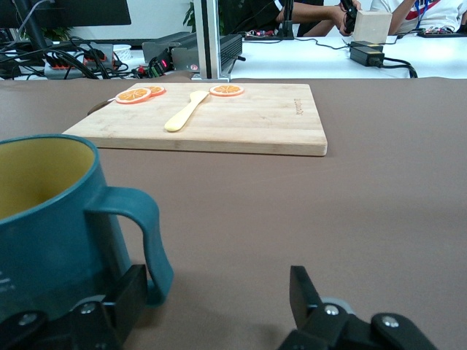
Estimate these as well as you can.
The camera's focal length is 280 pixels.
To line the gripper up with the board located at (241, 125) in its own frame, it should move 1.8cm right and 11.2cm up.
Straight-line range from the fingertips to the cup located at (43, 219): 9.7cm.
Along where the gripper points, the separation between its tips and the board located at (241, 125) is 21.0cm.
